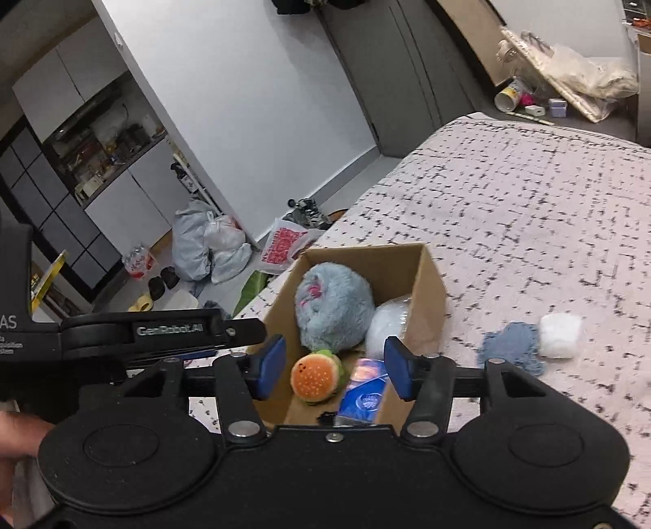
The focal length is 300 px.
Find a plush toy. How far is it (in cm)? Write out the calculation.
Pixel: (335, 307)
Edges: (325, 262), (342, 349)
Size in pixels = sqrt((342 - 325)**2 + (349 - 262)**2) = 89 px
Real size ~ 9.6 cm
Depth = focal length * real size / size in pixels = 300 * 9.6 / 89 = 32.4 cm
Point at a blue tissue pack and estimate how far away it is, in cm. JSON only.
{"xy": [365, 390], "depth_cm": 26.0}
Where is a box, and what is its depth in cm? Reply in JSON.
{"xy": [396, 270], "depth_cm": 31.4}
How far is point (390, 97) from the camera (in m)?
1.352
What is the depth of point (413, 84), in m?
1.181
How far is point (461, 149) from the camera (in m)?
0.535
